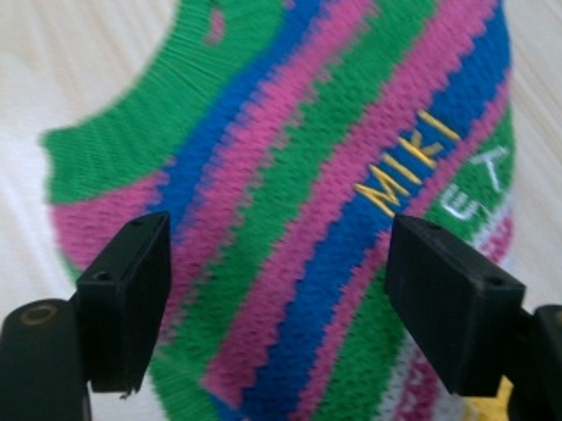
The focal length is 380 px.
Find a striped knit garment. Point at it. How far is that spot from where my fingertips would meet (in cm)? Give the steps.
Where the fingertips would meet: pixel (271, 239), depth ≈ 11.2 cm
Striped knit garment: pixel (311, 120), depth ≈ 13.4 cm
Forward = object depth − fingertip depth = 13.4 − 11.2 = 2.2 cm
Right of the fingertips ≈ 1.6 cm
Down from the fingertips ≈ -4.0 cm
Distance = √(forward² + right² + down²) = √(2.2² + 1.6² + (-4.0)²) = 4.8 cm
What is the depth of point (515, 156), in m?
0.127
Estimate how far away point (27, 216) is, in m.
0.140
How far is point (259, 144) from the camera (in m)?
0.135
